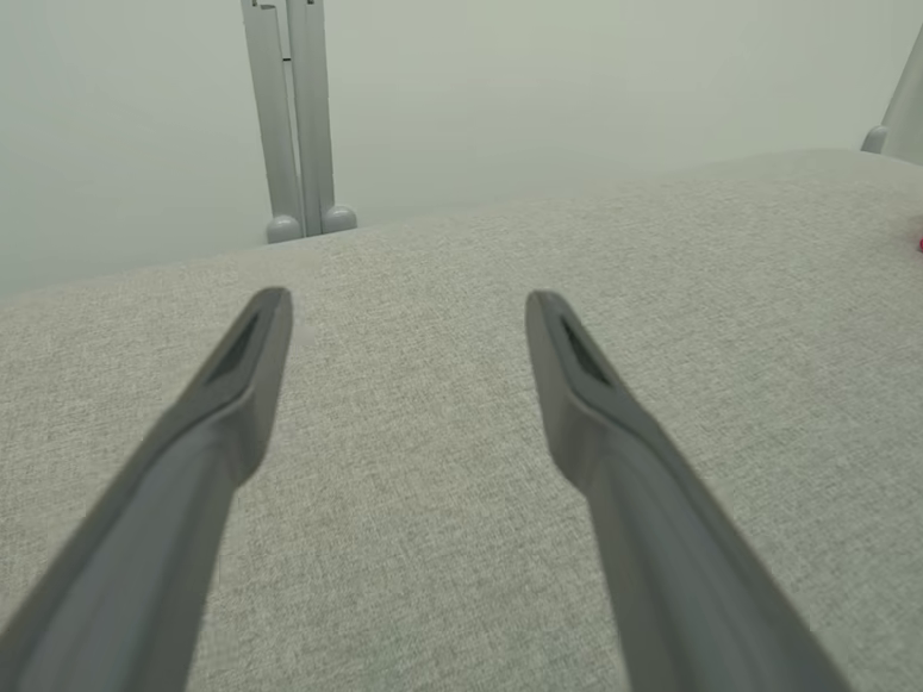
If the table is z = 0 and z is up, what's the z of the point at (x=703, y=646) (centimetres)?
roughly 12 centimeters

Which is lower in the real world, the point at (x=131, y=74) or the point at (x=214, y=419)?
the point at (x=131, y=74)

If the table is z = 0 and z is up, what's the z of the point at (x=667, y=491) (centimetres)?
roughly 12 centimeters

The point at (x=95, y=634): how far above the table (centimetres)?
roughly 13 centimeters

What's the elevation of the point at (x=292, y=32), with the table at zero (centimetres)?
roughly 8 centimeters

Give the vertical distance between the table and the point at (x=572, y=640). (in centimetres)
roughly 0 centimeters

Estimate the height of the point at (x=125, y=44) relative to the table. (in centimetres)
roughly 8 centimeters

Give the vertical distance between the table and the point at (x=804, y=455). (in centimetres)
roughly 0 centimeters

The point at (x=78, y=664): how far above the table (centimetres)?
roughly 13 centimeters

